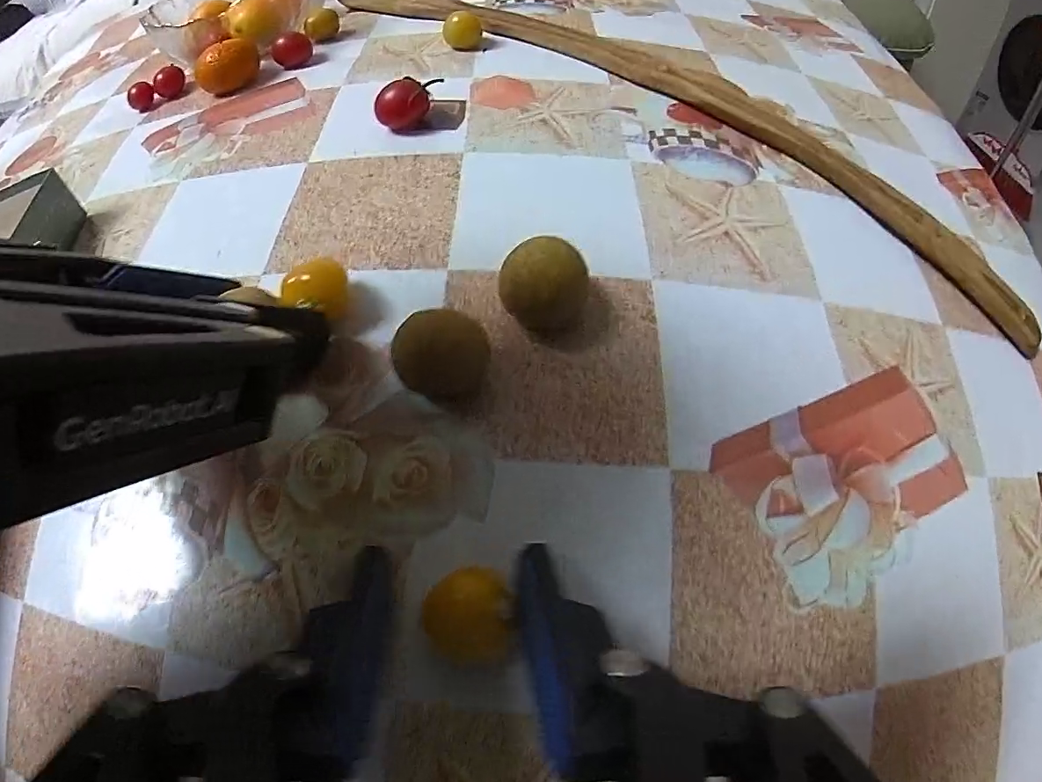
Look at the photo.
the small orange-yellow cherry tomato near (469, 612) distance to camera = 11.0 centimetres.
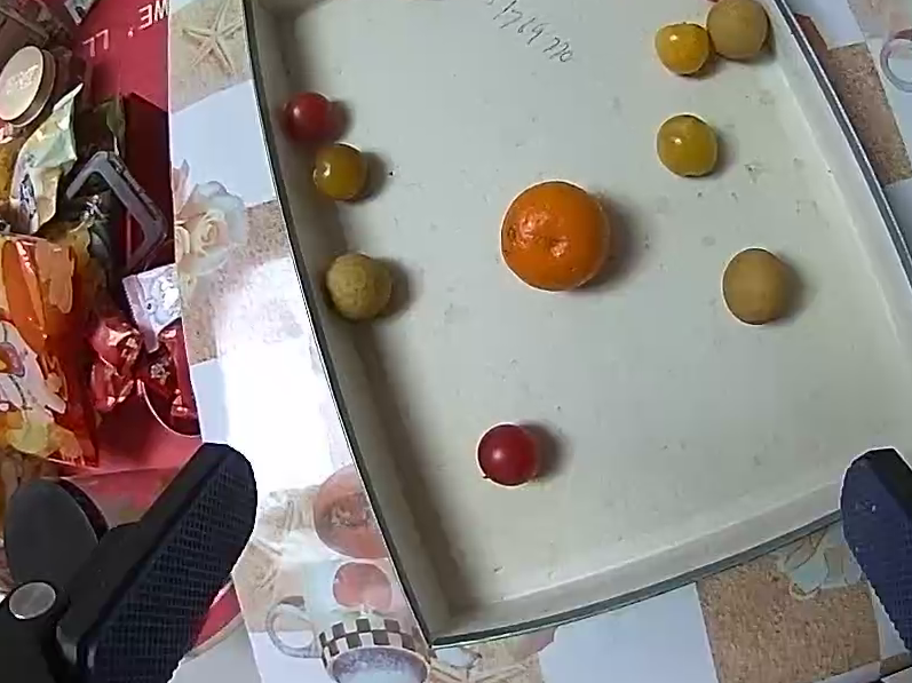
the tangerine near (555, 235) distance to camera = 24.2 centimetres.
